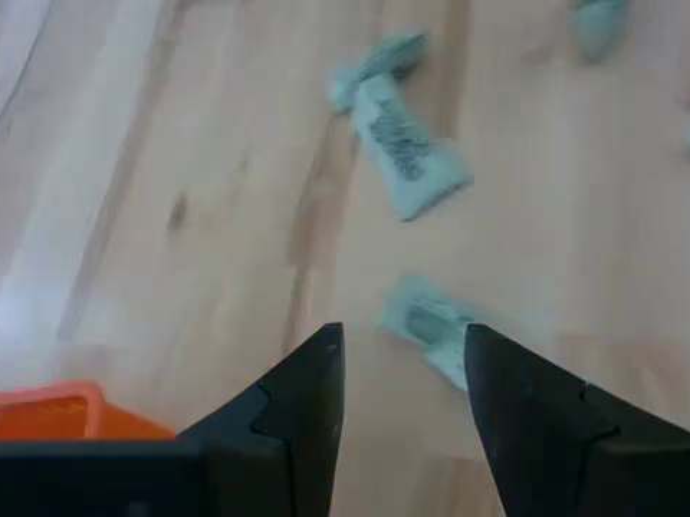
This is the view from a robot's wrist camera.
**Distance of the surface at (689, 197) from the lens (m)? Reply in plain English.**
Looks like 0.165 m.

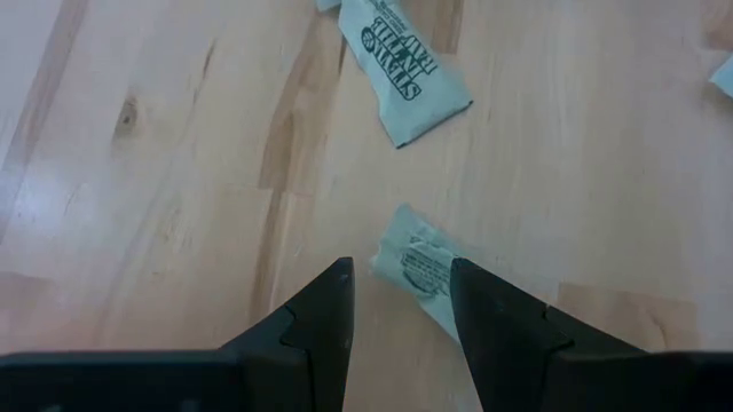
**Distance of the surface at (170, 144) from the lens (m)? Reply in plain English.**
Looks like 0.145 m.

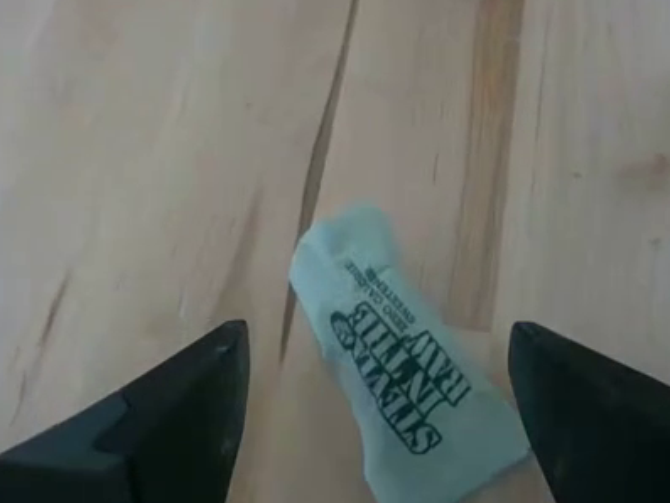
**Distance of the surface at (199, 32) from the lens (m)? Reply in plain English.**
Looks like 0.147 m.

